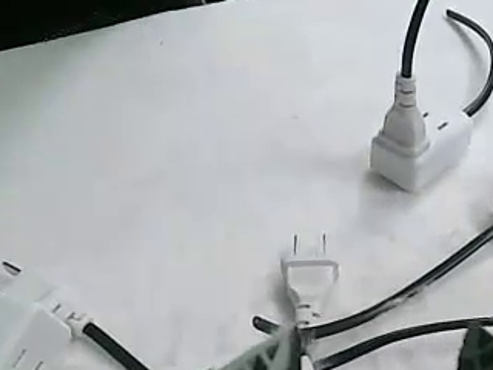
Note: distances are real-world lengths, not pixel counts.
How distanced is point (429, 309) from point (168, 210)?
11.0 cm

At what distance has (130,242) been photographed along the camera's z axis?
0.28 meters

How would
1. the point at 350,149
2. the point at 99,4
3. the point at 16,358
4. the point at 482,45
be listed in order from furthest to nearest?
the point at 99,4 > the point at 482,45 > the point at 350,149 > the point at 16,358

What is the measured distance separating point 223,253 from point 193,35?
13.6 centimetres

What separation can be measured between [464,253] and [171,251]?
0.11m

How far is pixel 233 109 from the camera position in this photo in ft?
1.06

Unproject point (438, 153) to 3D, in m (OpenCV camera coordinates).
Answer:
(0.078, -0.013, 0.281)

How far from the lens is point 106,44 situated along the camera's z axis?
0.36m

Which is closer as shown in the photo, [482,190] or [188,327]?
[188,327]

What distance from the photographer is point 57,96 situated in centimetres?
34.0

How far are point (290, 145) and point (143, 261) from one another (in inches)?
3.16

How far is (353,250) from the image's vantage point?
0.26m

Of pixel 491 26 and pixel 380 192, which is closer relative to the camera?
pixel 380 192

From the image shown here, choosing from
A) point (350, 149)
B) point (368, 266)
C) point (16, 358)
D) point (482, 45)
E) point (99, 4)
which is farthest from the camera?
point (99, 4)

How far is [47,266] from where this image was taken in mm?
275

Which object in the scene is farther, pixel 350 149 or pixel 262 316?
pixel 350 149

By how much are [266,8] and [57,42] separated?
0.347 ft

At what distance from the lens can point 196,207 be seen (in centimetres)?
28.6

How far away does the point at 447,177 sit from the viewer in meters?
0.28

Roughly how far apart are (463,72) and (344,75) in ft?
0.18

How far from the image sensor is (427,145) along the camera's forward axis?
27.7cm

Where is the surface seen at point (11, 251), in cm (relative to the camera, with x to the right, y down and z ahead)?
(-9.0, 2.6, 28.2)

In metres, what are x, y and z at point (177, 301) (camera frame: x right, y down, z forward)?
(-0.025, 0.042, 0.258)
